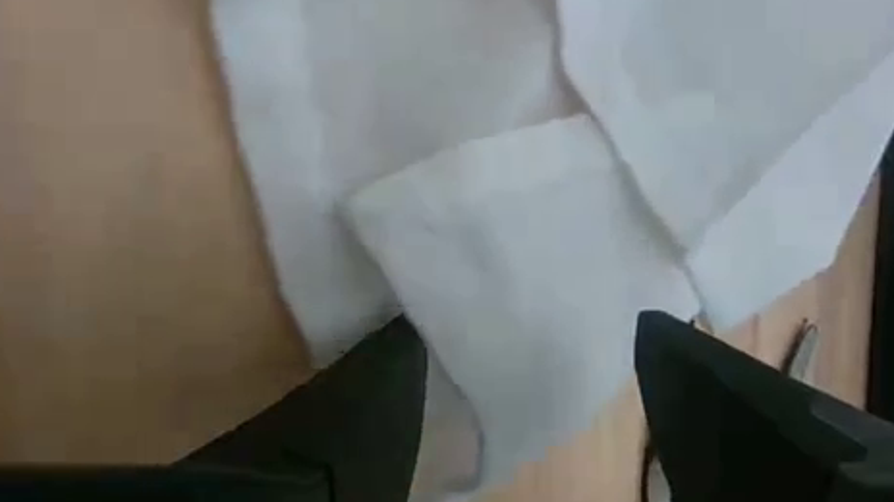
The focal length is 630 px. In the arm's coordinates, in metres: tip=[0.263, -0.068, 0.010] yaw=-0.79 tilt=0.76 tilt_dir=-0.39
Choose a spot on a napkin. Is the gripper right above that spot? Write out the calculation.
Napkin: at (524, 278)
Spot straight below the gripper: (458, 312)
Offset right in the picture ≈ 0.018 m
Offset up in the picture ≈ 0.005 m
Picture right, in the arm's axes = (cos(yaw), sin(yaw)) = (cos(-0.79), sin(-0.79)) = (0.704, -0.710)
Picture up, in the arm's axes = (-sin(yaw), cos(yaw)) = (0.710, 0.704)
Move = offset right × picture right + offset up × picture up = 0.018 × (0.704, -0.710) + 0.005 × (0.710, 0.704) = (0.016, -0.009) m
Goal = tip + move = (0.263, -0.068) + (0.016, -0.009) = (0.279, -0.077) m
Distance to move = √(0.016² + (-0.009)²) = 0.018 m
Lined up (within 0.02 m)? 0.018 < 0.02, so yes
